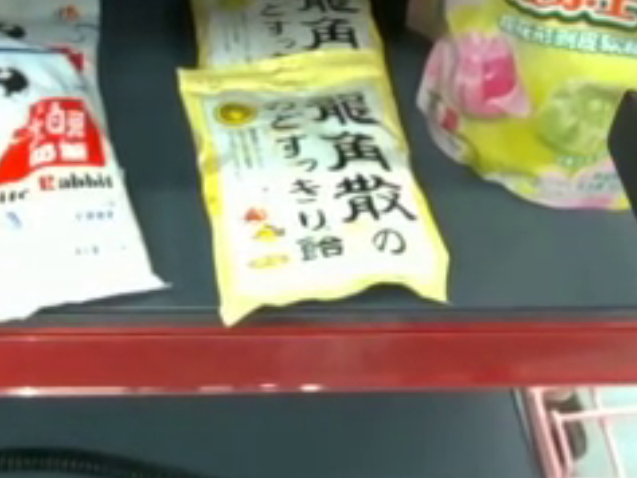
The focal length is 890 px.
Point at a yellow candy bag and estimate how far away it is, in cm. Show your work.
Position in the image: (315, 205)
Edges: (207, 205), (410, 168)
Span in the image = √((410 - 207)² + (205 - 168)²) = 206 px
Real span ≈ 11.5 cm
Distance = focal length · real span / span in the image = 890 · 11.5 / 206 = 49.7 cm
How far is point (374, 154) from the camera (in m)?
0.496
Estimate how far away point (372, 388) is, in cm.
45.5
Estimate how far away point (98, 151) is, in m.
0.467
